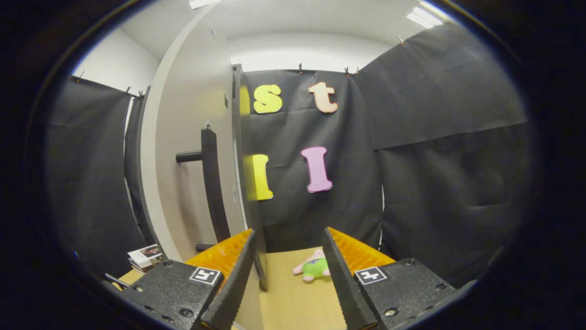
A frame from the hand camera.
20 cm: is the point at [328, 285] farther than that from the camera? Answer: Yes
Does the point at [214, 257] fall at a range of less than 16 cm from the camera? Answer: Yes
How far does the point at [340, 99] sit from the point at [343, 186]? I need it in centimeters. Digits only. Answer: 67.4
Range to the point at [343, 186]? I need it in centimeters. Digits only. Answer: 99.0
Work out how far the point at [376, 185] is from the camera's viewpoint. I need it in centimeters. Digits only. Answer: 97.8
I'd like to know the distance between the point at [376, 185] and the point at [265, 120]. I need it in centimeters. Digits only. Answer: 88.6
